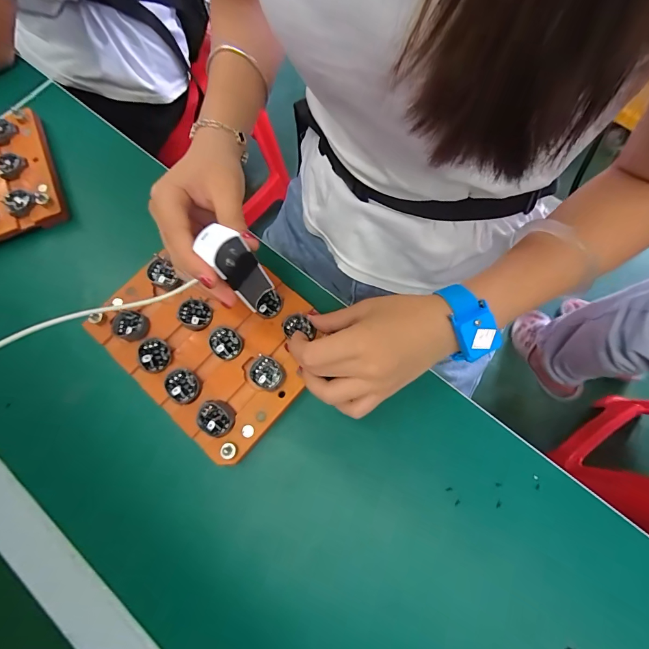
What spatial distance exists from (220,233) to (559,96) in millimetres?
178

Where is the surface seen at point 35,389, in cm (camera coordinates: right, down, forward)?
(-26.5, 6.0, 33.2)

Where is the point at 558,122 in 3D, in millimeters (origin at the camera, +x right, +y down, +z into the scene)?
(92, -79, 142)

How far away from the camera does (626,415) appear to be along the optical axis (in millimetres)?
835

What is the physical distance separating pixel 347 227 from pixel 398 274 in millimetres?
70

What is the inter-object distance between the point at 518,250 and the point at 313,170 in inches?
8.56

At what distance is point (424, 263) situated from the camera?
0.352 metres

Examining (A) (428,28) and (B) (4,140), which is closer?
(A) (428,28)

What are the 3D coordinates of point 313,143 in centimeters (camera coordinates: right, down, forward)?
(-1.3, -20.5, 41.0)

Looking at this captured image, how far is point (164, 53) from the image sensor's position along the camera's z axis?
0.600m

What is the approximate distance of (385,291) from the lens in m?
0.391

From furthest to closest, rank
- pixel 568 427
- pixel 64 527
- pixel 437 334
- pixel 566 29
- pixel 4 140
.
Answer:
1. pixel 568 427
2. pixel 4 140
3. pixel 64 527
4. pixel 437 334
5. pixel 566 29

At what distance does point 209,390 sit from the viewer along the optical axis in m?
0.307

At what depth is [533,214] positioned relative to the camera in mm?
355

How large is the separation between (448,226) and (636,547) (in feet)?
0.966

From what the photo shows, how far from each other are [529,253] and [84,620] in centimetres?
43.9

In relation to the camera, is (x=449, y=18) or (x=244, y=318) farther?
(x=244, y=318)

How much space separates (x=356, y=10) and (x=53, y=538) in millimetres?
415

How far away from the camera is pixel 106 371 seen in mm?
343

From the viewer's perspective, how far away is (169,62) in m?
0.612

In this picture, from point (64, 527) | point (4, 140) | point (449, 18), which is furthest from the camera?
point (4, 140)

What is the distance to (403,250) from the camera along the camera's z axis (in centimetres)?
34.8

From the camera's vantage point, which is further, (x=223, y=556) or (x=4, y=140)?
(x=4, y=140)
